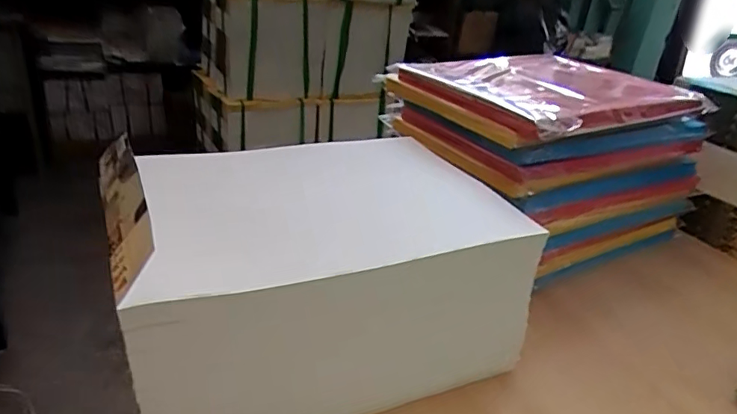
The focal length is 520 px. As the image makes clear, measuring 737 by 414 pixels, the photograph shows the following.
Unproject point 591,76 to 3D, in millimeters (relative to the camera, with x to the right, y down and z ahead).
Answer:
(372, -217, 863)

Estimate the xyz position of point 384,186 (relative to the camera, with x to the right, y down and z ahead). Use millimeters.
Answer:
(22, -28, 697)

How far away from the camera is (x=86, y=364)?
1.441 m

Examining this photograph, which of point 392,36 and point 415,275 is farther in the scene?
point 392,36

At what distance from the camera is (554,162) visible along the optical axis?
644 millimetres

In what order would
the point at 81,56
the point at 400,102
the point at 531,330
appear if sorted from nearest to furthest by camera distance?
the point at 531,330 → the point at 400,102 → the point at 81,56

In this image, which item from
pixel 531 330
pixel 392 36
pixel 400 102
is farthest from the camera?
pixel 392 36

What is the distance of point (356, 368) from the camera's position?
1.598ft

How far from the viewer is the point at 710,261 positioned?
0.828m

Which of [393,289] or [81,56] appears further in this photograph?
[81,56]

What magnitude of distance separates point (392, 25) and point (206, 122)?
1025 millimetres

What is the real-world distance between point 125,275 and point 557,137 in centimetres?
47.2

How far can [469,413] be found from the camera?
51.6 centimetres

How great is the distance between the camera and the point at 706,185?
828mm

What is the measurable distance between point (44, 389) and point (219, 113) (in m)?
1.269

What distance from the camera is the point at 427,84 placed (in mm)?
741

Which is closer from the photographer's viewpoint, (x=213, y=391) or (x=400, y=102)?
(x=213, y=391)

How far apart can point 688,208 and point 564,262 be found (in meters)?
0.289

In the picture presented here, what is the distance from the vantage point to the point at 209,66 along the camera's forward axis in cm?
253.9

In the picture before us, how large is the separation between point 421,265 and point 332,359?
12.4 cm

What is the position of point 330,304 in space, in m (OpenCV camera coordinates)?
(-0.031, 0.080, 0.425)

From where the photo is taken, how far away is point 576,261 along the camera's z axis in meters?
0.741

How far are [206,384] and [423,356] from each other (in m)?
0.202
